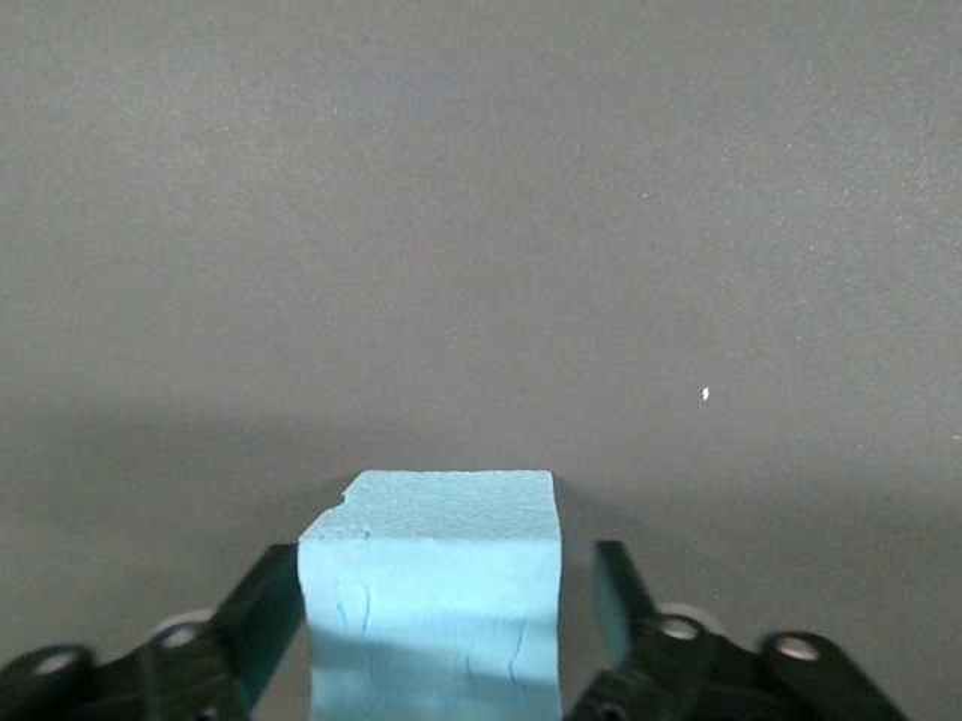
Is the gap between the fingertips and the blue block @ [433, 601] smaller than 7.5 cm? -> yes
